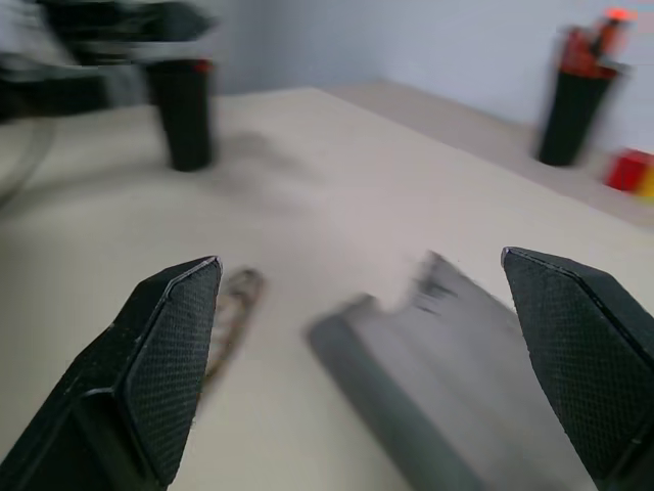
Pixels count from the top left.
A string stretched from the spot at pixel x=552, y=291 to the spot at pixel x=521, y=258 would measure 13 mm.
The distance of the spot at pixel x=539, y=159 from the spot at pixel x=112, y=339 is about 612 mm.
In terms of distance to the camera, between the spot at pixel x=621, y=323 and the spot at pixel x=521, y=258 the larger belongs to the spot at pixel x=521, y=258.
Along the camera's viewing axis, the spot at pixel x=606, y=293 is 69 mm out.
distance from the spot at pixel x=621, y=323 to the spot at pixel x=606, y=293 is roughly 8 mm
